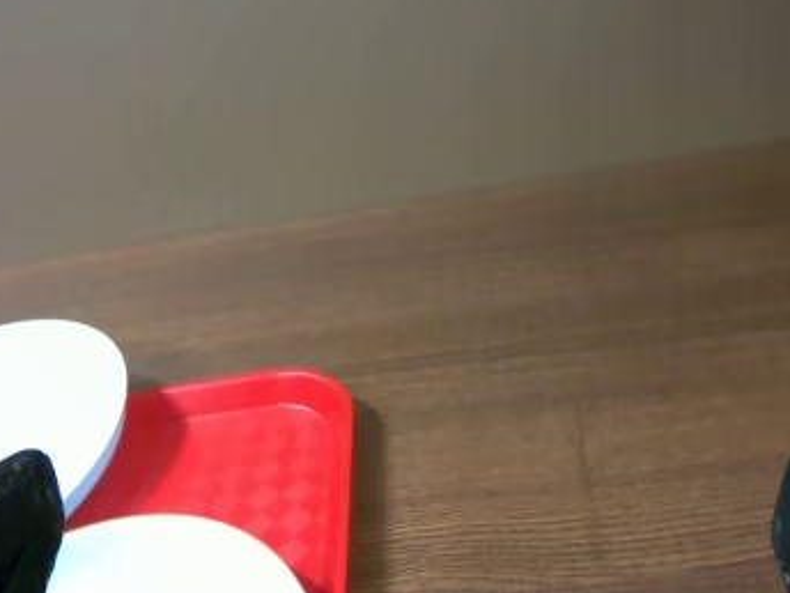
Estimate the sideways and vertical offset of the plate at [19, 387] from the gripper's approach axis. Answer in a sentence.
To line the gripper up with the plate at [19, 387] in its own frame, it should move 233 mm left and 197 mm down.
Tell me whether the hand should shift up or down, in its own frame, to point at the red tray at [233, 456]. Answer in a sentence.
To aim directly at the red tray at [233, 456], the end effector must shift, in its own frame, down.
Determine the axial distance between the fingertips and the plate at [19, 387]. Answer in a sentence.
Depth-wise, along the approach, the plate at [19, 387] lies in front of the fingers by 275 mm.
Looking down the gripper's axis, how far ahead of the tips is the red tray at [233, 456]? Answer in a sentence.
Ignoring sideways offset, the red tray at [233, 456] is ahead of the fingertips along the approach axis by 221 mm.
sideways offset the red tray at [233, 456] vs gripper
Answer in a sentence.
The left/right gap between the gripper fingers and the red tray at [233, 456] measures 96 mm left.
